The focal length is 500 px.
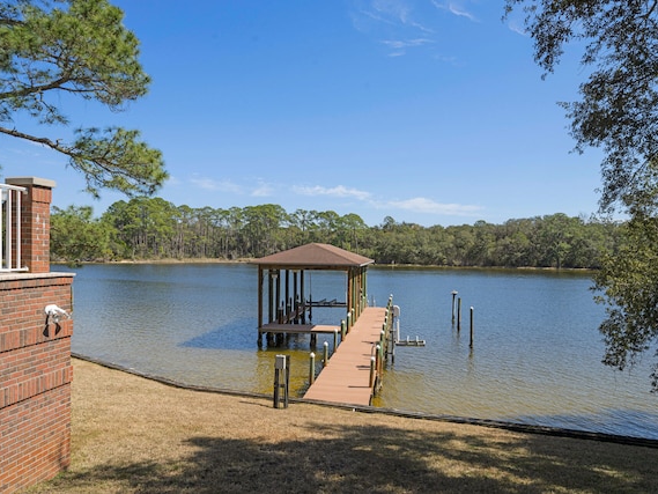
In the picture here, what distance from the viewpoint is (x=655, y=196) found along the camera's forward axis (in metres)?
8.35

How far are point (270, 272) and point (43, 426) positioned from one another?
15.1m

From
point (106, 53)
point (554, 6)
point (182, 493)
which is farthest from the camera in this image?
point (106, 53)

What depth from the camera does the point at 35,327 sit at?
219 inches

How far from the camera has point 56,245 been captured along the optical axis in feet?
33.9

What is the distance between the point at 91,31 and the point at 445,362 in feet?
51.5

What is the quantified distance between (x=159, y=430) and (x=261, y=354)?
37.6 feet

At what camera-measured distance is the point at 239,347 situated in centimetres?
2051

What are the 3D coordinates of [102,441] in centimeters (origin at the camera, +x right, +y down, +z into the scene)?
(-328, 281, 728)

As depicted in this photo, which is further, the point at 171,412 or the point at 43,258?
the point at 171,412

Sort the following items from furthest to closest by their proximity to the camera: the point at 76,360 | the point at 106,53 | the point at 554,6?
the point at 76,360, the point at 106,53, the point at 554,6

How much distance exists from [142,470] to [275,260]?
14242 mm

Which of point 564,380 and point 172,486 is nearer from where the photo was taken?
point 172,486

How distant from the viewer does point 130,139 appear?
919 centimetres

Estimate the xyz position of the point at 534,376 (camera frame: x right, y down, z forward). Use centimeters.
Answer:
(694, 437, 1688)

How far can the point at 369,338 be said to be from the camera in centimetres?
1896

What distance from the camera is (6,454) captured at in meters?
5.23

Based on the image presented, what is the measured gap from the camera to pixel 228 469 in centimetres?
624

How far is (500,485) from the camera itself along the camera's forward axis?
6019 millimetres

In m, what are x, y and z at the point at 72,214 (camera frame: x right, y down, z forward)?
(-5.45, -0.69, 10.68)

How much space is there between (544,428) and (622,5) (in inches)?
287

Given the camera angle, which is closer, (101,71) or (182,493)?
(182,493)

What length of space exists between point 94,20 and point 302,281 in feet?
74.0
